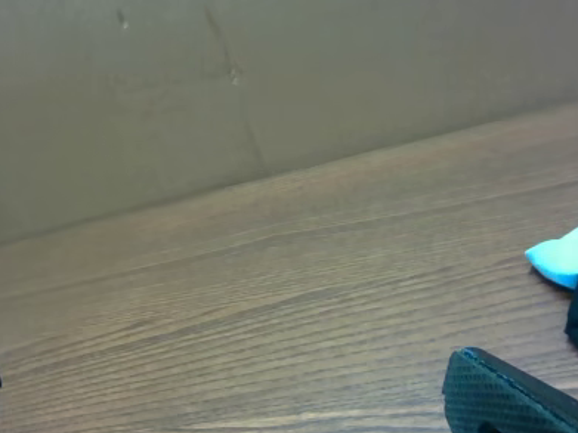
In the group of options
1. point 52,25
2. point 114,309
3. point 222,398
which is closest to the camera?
point 222,398

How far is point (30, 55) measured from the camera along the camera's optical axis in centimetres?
56.1

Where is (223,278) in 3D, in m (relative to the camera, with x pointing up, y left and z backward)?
(-0.061, 0.065, -0.472)

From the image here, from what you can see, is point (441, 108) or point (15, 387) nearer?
point (15, 387)

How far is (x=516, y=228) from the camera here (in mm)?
430

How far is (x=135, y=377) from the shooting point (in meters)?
0.379

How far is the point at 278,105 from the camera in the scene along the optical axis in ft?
2.010

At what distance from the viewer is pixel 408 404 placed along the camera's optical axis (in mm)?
306

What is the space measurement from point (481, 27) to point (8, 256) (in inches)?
27.33

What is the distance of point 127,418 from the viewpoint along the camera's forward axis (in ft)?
1.126

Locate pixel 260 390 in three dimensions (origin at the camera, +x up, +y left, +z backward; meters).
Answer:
(-0.122, 0.021, -0.340)

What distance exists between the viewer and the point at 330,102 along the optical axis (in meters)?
0.613

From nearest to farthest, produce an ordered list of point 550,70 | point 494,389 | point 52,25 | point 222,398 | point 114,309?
point 494,389, point 222,398, point 114,309, point 52,25, point 550,70

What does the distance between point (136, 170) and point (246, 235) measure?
218 mm

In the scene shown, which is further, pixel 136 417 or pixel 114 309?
pixel 114 309

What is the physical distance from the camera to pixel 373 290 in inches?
15.94

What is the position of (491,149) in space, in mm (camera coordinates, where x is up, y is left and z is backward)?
(74, -221, -562)

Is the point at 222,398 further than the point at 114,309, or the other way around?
the point at 114,309

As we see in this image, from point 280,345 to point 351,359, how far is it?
0.057 m

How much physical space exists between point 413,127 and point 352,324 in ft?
1.117

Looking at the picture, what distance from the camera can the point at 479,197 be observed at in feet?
1.589

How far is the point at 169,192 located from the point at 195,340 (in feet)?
1.039

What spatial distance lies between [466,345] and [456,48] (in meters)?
0.384
